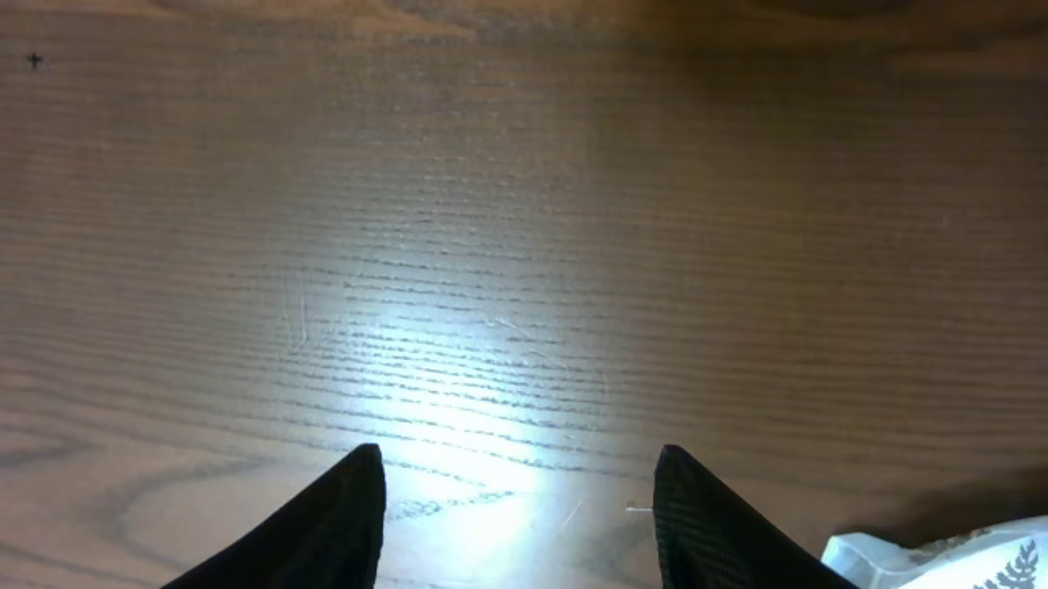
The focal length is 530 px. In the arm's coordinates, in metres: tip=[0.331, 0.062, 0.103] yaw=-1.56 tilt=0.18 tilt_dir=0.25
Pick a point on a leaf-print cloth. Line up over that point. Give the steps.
Leaf-print cloth: at (988, 558)
Where the gripper would land: (533, 309)
Error right in the picture ≈ 0.176 m
Error up in the picture ≈ -0.091 m
Picture right, in the arm's axes = (cos(yaw), sin(yaw)) = (cos(-1.56), sin(-1.56)) = (0.011, -1.000)
Picture up, in the arm's axes = (-sin(yaw), cos(yaw)) = (1.000, 0.011)
Move = error right · picture right + error up · picture up = 0.176 · (0.011, -1.000) + (-0.091) · (1.000, 0.011) = (-0.089, -0.177) m
New position = tip + move = (0.331, 0.062) + (-0.089, -0.177) = (0.242, -0.115) m
Distance to move = √((-0.089)² + (-0.177)²) = 0.198 m
Lined up to begin with (within 0.02 m)? 0.198 ≥ 0.02, so no
